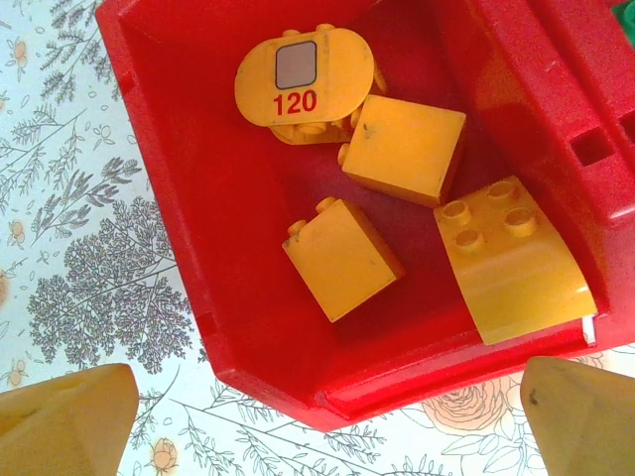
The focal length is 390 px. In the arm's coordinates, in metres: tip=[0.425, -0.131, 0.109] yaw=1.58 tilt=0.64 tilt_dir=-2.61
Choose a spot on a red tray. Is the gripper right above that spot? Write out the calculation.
Red tray: at (239, 328)
Going straight down, the gripper lands at: (379, 340)
Error right in the image: about -0.037 m
Error up in the image: about 0.008 m
Image right, in the arm's axes = (cos(yaw), sin(yaw)) = (cos(1.58), sin(1.58)) = (-0.009, 1.000)
Image up, in the arm's axes = (-sin(yaw), cos(yaw)) = (-1.000, -0.009)
Move = error right * image right + error up * image up = -0.037 * (-0.009, 1.000) + 0.008 * (-1.000, -0.009) = (-0.008, -0.037) m
Goal = tip + move = (0.425, -0.131) + (-0.008, -0.037) = (0.417, -0.168) m
Length of the move = sqrt((-0.008)^2 + (-0.037)^2) = 0.038 m
Lined up (within 0.02 m)? 0.038 >= 0.02, so no
